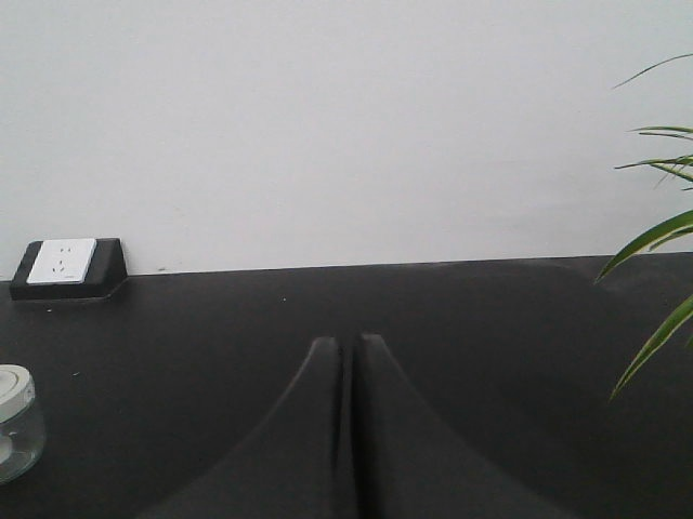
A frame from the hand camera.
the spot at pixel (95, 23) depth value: 0.779 metres
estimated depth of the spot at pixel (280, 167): 0.865 metres
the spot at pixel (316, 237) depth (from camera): 0.911 metres
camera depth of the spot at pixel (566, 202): 0.906 metres
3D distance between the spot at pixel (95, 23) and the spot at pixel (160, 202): 0.281 metres
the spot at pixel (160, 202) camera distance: 0.882 metres
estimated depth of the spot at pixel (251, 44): 0.796 metres
